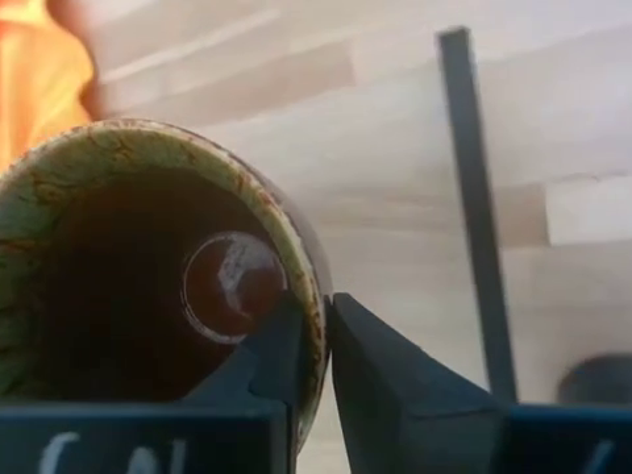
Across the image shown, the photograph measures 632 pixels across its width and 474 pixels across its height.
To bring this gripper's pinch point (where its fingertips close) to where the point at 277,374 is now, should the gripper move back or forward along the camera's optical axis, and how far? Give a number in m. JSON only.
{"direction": "back", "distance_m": 0.047}

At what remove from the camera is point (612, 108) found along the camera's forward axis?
30.5cm

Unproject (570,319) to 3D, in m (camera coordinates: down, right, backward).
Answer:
(0.061, 0.189, -0.335)

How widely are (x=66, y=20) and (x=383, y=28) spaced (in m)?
0.361

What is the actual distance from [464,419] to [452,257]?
0.324 metres

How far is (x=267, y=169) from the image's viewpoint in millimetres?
399

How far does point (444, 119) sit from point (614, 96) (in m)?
0.107

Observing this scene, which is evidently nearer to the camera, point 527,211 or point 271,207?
point 271,207

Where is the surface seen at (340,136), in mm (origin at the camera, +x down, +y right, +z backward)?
(-87, 20, -371)

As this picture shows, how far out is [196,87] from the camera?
412mm

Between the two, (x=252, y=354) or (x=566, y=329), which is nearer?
(x=252, y=354)

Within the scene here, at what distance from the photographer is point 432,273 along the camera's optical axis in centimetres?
36.4

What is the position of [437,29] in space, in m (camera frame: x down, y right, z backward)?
(-0.157, 0.091, -0.331)

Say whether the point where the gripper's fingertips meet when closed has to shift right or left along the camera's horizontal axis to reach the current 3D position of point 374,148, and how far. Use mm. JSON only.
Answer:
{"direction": "right", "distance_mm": 47}

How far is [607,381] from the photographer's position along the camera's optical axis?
0.322 m

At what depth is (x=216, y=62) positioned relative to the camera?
1.312ft

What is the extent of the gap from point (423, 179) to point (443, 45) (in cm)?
10.2

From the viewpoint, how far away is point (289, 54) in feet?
1.226

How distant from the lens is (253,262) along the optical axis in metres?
0.196

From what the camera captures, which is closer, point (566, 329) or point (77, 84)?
point (566, 329)

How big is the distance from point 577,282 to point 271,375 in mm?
333

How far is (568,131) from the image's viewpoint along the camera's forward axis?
31.6 cm

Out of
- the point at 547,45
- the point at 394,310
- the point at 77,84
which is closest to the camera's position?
the point at 547,45

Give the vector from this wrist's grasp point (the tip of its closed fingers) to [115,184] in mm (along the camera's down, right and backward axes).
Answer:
(-34, -61, -15)

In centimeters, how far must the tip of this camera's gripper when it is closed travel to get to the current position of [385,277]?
27.5

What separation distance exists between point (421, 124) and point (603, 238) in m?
0.152

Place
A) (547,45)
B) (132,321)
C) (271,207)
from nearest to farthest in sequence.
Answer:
(271,207)
(132,321)
(547,45)
